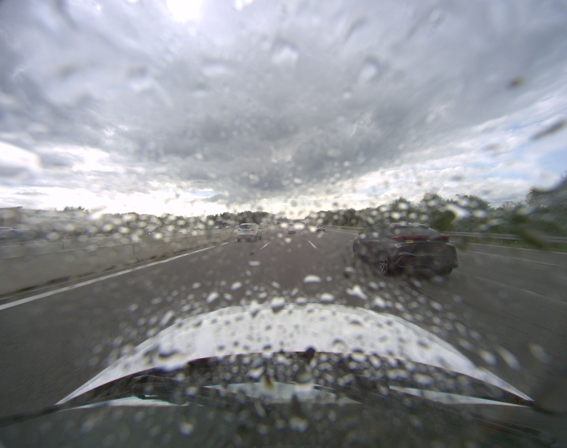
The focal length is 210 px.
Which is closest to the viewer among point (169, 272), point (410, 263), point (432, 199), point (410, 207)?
point (410, 263)

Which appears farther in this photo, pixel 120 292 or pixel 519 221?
pixel 519 221

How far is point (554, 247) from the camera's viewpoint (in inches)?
479

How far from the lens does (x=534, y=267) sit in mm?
6981

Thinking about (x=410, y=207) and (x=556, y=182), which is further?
(x=410, y=207)

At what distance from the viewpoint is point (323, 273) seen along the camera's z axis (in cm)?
656

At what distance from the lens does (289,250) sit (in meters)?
12.3

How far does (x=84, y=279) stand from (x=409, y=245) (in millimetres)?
9026

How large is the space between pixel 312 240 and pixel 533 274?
14.6 m

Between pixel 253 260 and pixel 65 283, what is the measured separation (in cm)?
574

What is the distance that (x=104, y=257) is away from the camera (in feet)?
25.4

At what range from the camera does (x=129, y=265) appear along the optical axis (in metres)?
8.66

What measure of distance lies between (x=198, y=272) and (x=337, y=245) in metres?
10.2

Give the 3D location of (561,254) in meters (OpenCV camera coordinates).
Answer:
(12.07, 1.40, 9.33)

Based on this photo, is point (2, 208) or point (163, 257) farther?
point (2, 208)

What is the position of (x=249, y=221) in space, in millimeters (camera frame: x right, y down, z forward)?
(-3130, -85, 17350)

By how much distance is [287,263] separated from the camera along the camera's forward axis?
8283 mm

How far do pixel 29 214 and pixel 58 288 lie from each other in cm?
2411

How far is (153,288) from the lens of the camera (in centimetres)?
534

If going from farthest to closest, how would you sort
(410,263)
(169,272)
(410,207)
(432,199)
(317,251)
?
(410,207) → (432,199) → (317,251) → (169,272) → (410,263)

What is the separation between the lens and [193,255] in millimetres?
11029

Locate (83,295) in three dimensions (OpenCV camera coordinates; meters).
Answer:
(-4.86, 1.71, 5.06)

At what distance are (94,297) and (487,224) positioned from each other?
2592cm
